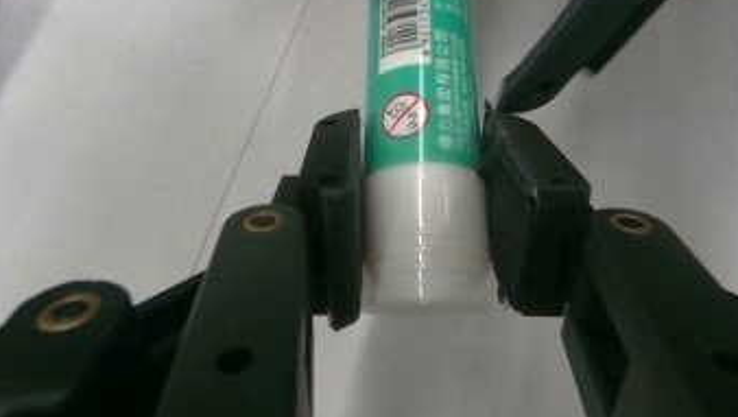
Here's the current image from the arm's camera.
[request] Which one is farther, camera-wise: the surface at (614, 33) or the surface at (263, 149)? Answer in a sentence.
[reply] The farther one is the surface at (263, 149).
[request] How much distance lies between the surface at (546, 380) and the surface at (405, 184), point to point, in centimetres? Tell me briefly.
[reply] approx 9.7 cm
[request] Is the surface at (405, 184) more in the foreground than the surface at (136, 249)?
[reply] Yes
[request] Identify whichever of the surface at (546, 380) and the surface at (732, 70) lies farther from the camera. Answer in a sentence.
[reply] It would be the surface at (732, 70).
